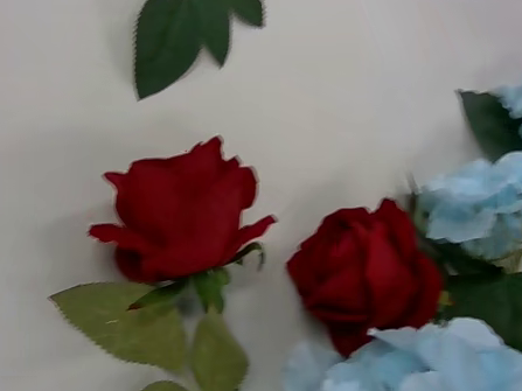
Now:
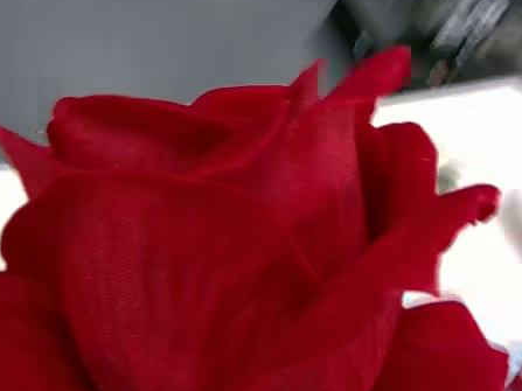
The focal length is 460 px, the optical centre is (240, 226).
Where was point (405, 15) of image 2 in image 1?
out of view
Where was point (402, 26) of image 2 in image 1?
out of view
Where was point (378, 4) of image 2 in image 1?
out of view
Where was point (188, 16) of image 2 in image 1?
out of view
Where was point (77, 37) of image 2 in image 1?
out of view
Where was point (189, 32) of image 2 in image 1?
out of view
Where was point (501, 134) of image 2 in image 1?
out of view
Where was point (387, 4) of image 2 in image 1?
out of view
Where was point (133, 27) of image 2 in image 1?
out of view
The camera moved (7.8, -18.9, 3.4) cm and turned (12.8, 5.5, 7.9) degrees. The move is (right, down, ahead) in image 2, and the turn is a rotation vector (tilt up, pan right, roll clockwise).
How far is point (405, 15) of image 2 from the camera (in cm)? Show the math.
In image 1: out of view, so can't triangulate
Depth ≈ 219.7 cm
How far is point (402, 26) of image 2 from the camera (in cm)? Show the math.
In image 1: out of view, so can't triangulate
Depth ≈ 238.3 cm
